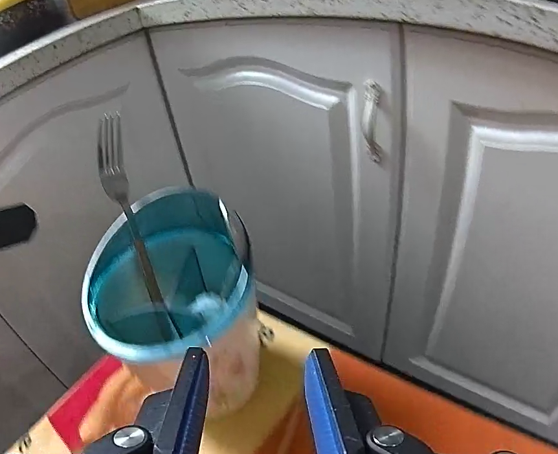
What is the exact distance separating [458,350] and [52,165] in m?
0.745

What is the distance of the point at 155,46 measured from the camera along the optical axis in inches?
24.70

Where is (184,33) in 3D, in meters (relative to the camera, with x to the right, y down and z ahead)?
(-0.144, -0.310, 0.568)

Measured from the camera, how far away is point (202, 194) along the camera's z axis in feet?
0.913

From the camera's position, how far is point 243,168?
69.8 cm

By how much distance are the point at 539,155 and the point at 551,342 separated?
296 millimetres

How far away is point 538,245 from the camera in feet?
1.381

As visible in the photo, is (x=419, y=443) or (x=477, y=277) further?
(x=477, y=277)

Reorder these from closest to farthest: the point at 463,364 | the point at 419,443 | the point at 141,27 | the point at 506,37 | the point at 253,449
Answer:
the point at 419,443, the point at 253,449, the point at 506,37, the point at 141,27, the point at 463,364

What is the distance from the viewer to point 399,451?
0.231 ft

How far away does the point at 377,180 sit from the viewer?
0.532 metres

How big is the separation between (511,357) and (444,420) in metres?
0.384

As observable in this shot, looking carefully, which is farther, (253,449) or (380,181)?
(380,181)

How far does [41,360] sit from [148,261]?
0.536 meters

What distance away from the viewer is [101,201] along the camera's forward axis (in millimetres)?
664

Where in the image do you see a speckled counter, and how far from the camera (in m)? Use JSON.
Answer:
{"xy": [375, 1], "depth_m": 0.360}

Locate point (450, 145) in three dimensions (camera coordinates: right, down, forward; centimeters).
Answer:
(20.3, -9.8, 43.4)

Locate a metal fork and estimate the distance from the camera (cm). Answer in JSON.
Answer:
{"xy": [117, 189], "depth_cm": 26.4}

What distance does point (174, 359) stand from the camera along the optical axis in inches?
8.42
